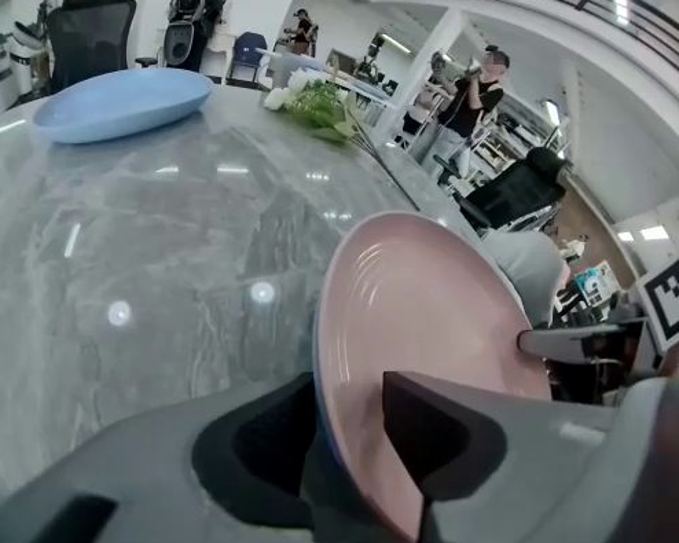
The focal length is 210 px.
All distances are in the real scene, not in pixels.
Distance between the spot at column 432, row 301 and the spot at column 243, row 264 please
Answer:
~5.6 inches
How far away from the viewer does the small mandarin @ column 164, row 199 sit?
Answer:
Not in frame
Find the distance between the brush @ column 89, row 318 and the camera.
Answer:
Brush not found
